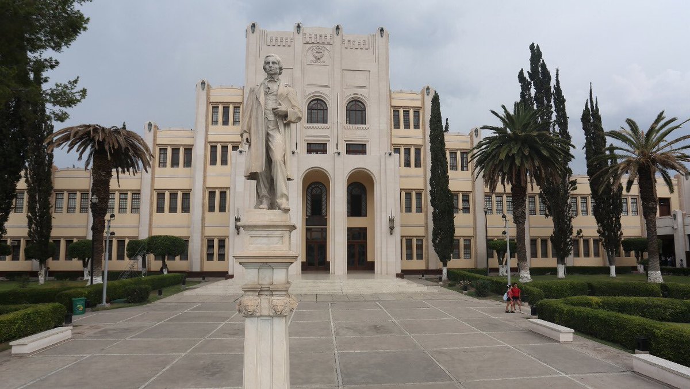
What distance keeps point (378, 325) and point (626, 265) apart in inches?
1520

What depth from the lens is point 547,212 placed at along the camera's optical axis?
3947 centimetres

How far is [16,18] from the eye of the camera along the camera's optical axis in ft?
41.3

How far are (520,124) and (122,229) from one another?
36503mm

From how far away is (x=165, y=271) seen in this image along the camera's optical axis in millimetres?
34688

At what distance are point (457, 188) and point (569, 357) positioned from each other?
30741 millimetres

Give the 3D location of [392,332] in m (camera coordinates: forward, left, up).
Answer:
(13.73, -1.67, -4.86)

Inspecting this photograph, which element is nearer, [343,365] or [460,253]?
[343,365]

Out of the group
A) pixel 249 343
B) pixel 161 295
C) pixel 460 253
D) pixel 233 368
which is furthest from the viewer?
pixel 460 253

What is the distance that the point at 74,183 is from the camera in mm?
38219

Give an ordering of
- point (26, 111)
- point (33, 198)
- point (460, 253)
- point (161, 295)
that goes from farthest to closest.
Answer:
point (460, 253)
point (33, 198)
point (161, 295)
point (26, 111)

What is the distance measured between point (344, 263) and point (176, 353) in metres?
21.9

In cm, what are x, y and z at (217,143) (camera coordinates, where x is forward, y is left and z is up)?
(3878, 1267, 503)

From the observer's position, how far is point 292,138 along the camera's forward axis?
34344 millimetres

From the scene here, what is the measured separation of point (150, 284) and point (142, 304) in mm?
4601

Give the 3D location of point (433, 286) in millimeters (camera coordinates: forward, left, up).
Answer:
(29562, -6734, -6974)

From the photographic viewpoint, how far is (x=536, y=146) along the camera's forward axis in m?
27.4

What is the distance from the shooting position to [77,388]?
27.0ft

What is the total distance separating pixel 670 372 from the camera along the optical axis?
827 cm

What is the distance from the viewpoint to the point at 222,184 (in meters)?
38.1

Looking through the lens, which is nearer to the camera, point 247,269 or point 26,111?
point 247,269

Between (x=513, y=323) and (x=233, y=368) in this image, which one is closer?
(x=233, y=368)

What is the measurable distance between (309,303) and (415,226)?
20.3 m
